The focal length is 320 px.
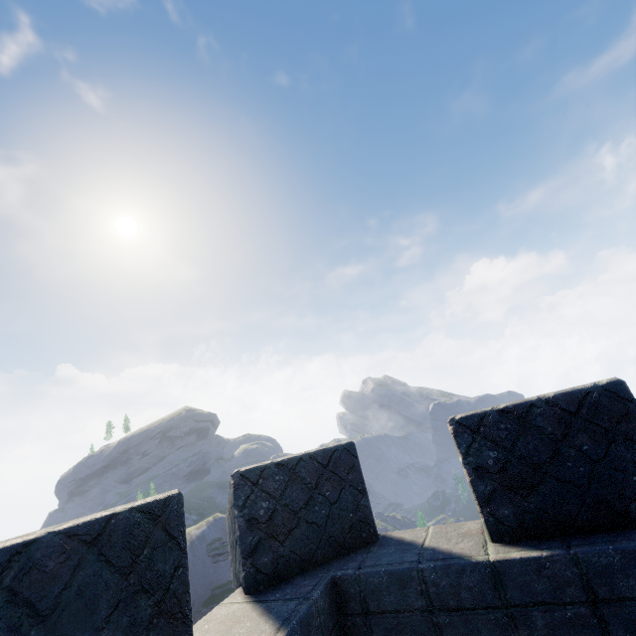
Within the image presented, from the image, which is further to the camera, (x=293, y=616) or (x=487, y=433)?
(x=487, y=433)

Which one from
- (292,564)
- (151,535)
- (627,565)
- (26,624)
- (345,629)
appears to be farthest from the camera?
(292,564)

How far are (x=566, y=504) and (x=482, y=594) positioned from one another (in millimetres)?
920

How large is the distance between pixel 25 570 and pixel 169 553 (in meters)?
0.71

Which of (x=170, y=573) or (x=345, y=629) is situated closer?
(x=170, y=573)

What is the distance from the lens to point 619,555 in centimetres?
204

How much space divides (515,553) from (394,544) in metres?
1.11

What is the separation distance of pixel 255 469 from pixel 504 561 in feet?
6.97

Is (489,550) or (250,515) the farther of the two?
(250,515)

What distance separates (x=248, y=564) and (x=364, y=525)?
3.83ft

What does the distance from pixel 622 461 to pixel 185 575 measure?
308cm

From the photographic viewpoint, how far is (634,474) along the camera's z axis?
2.30 meters

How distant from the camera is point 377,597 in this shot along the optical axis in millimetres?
2527

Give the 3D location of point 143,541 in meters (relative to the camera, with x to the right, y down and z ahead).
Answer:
(-0.93, 1.19, 1.70)

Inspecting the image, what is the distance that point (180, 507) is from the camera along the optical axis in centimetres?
196

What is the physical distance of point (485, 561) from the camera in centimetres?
231

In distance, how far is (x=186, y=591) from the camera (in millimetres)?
1808

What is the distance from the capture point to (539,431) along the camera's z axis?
2584mm

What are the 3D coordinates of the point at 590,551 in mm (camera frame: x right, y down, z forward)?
(1808, 1544, 2107)

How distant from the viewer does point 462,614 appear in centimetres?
229

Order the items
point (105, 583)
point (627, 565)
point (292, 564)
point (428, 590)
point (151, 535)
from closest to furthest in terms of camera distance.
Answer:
point (105, 583) → point (151, 535) → point (627, 565) → point (428, 590) → point (292, 564)

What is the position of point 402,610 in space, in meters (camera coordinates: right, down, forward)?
(0.65, 2.25, 2.44)

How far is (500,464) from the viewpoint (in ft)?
8.65
